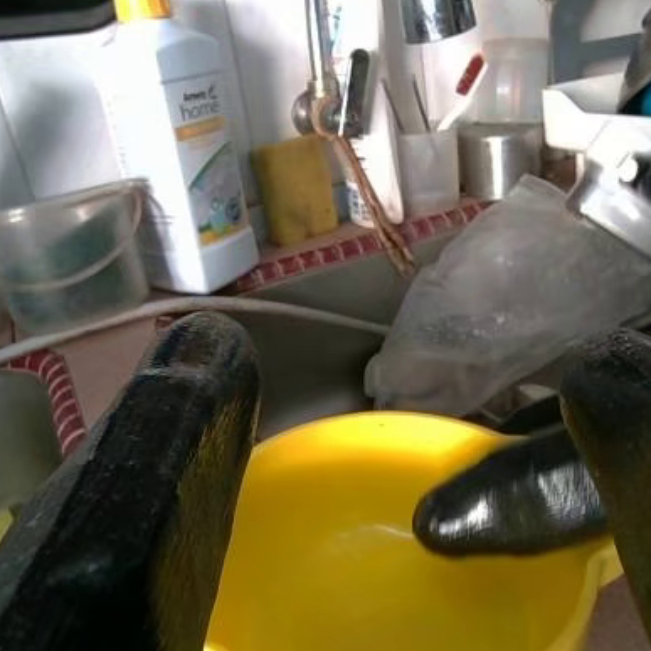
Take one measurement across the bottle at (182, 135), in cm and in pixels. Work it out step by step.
Real size ≈ 8.6 cm
Endpoints: (115, 149), (227, 127)
Size in pixels = √((227 - 115)² + (149 - 127)²) = 114 px
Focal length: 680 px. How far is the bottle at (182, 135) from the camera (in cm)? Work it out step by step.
Depth = focal length · real size / size in pixels = 680 · 8.6 / 114 = 51.3 cm
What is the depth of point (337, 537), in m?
0.225
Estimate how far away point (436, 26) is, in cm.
45.0
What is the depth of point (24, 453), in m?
0.485
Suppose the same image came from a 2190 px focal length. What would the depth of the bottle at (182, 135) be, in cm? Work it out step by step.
Depth = focal length · real size / size in pixels = 2190 · 8.6 / 114 = 165.2 cm
